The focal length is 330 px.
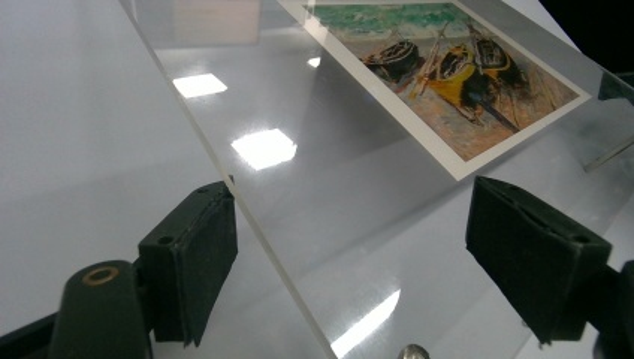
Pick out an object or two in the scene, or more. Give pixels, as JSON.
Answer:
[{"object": "clear plastic sheet", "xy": [314, 225]}]

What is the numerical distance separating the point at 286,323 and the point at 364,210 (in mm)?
68

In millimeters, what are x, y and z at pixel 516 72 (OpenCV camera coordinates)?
(129, -70, 209)

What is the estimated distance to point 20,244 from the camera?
4.20 inches

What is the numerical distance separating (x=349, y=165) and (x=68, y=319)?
5.59 inches

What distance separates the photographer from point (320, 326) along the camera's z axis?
0.134 meters

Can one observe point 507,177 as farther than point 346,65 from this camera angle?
Yes

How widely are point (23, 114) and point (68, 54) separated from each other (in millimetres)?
35

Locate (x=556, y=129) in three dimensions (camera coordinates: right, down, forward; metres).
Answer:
(0.218, -0.046, 0.293)

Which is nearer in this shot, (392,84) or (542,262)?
(542,262)

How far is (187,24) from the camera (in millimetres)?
175

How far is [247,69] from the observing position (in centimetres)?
17.8

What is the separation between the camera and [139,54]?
0.155m

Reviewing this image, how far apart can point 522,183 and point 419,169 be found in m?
0.095

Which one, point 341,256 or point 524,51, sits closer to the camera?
point 341,256

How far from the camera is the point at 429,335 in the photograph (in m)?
0.152

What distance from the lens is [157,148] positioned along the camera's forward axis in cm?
13.9

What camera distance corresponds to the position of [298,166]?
0.164 metres
